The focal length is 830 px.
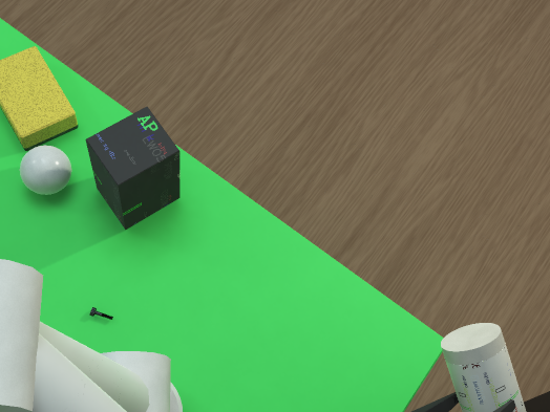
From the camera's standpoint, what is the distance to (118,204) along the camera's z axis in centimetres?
92.0

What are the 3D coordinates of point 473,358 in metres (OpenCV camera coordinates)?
(0.196, 0.150, 0.808)

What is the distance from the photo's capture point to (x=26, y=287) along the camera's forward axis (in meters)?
0.532

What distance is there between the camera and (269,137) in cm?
184.3

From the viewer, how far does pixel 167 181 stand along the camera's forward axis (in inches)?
36.54

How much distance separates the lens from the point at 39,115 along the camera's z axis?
3.204 ft

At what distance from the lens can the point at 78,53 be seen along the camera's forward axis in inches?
73.71

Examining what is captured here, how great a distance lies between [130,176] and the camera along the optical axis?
2.818 ft

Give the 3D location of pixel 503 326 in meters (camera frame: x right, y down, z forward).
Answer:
(0.483, 0.256, 1.732)

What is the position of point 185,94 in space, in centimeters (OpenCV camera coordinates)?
(-20.1, -24.9, 186.2)

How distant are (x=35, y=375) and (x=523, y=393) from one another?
1.356 metres

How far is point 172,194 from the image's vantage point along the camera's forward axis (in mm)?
971

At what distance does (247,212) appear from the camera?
3.275 ft

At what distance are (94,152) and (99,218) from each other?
13.2cm

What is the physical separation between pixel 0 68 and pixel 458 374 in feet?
2.071
